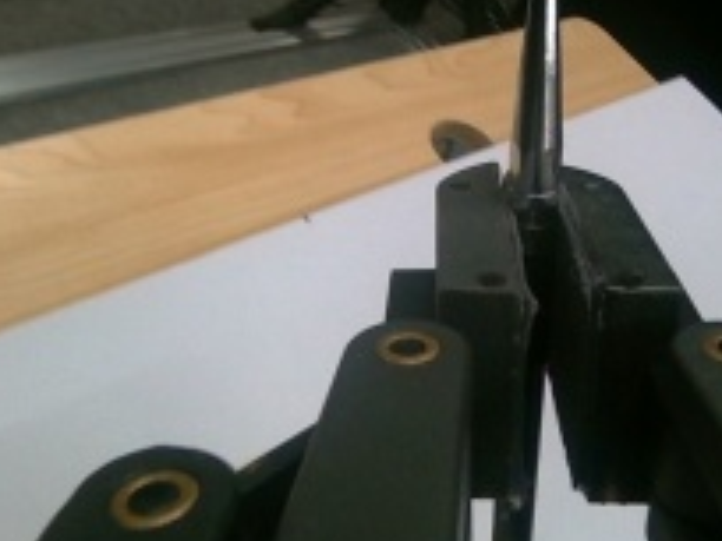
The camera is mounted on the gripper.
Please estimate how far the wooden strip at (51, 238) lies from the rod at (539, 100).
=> 29.7 cm
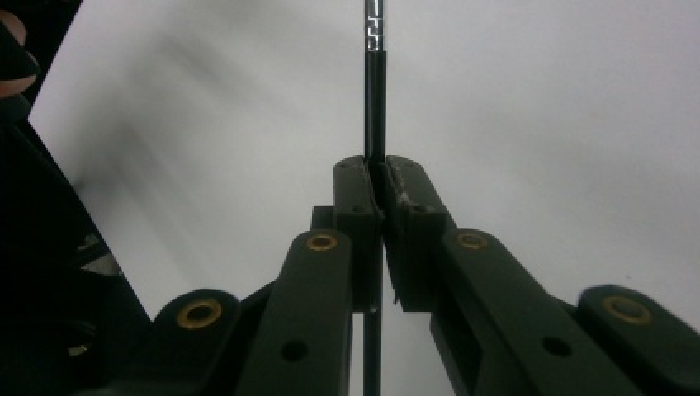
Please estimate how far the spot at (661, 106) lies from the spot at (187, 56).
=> 29.1 cm
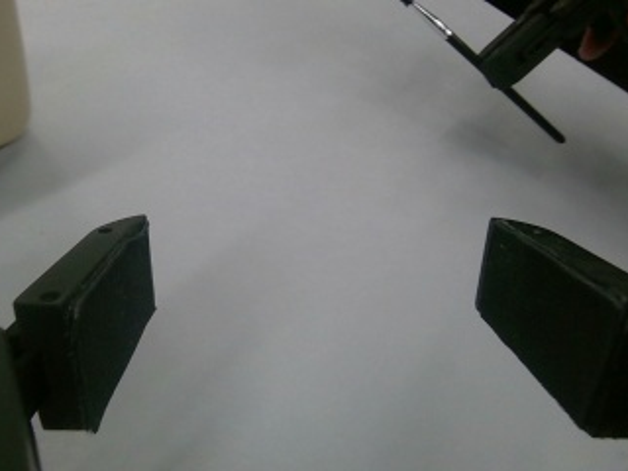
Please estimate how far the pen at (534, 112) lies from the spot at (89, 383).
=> 31.6 cm
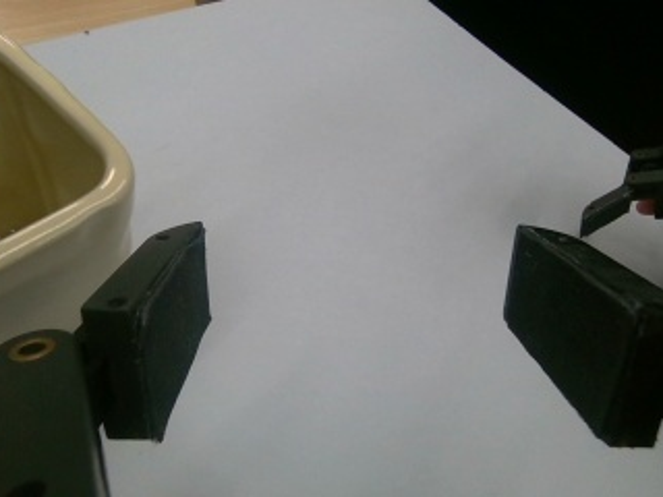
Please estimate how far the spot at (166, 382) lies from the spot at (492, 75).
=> 50.8 cm
